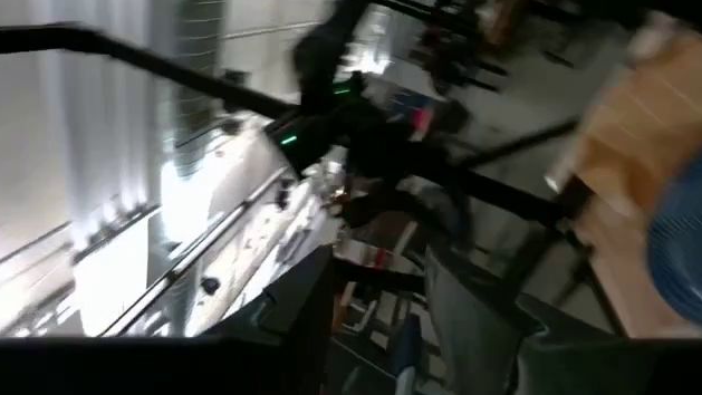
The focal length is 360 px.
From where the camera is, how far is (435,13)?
2242mm

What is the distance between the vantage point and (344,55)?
41.3 cm

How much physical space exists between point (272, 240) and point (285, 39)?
2633 mm

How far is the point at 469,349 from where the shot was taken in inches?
3.02

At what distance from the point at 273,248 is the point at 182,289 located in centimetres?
153.2

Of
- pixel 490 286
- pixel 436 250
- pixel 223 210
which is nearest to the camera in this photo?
pixel 490 286

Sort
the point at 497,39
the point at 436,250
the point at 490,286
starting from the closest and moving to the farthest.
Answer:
the point at 490,286 → the point at 436,250 → the point at 497,39

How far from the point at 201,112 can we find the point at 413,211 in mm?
3005

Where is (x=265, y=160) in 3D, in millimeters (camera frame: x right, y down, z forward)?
(-1069, -465, 4513)

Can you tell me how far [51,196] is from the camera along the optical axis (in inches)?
94.65

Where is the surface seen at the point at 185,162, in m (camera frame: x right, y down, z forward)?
(-1.381, -0.294, 3.017)

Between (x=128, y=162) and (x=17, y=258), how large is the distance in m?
0.93

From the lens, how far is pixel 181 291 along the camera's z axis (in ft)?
12.01

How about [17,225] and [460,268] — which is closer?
[460,268]

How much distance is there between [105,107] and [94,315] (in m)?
1.48

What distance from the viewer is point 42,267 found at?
2.50 metres

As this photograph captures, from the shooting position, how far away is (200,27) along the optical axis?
2.61 meters

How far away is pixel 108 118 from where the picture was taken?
82.10 inches

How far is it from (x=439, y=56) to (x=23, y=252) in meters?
2.91

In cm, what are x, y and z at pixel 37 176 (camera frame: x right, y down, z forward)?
(-197.4, -12.9, 225.1)

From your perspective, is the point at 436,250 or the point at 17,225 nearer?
the point at 436,250

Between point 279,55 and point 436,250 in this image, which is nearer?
point 436,250

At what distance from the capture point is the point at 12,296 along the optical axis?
93.02 inches
